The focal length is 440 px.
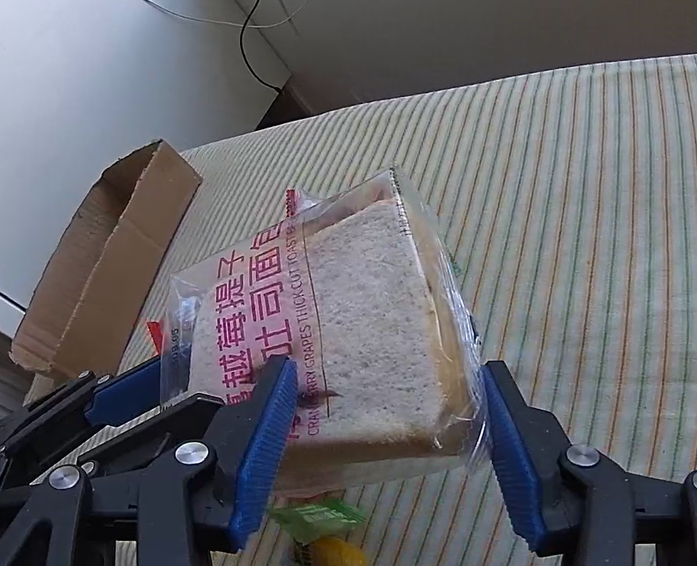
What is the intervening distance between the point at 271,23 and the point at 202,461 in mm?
751

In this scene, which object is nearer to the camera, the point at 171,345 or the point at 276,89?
the point at 171,345

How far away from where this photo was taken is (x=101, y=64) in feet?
1.670

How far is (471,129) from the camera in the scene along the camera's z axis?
0.271 meters

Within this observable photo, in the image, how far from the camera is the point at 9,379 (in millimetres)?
541

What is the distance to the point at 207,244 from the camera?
37.3 centimetres

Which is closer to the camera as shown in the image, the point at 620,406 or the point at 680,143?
the point at 620,406

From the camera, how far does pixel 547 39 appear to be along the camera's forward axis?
503 mm

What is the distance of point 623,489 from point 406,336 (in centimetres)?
6.4

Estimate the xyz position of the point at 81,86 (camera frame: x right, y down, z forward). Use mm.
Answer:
(-380, -264, 493)

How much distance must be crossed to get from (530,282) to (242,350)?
0.135 metres

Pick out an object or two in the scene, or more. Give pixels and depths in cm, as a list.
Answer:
- open cardboard box (112,270): 35.3 cm
- striped cloth (667,306): 15.2 cm
- bread (372,333): 11.6 cm
- green wrapper (318,515): 16.7 cm

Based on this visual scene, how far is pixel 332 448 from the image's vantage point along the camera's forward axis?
112 millimetres

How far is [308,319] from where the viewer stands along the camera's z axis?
0.128 meters

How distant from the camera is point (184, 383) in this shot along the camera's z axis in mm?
149

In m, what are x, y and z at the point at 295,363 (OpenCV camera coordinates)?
(-0.015, 0.022, 0.121)

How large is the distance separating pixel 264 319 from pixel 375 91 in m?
0.669

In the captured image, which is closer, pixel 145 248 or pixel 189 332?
pixel 189 332
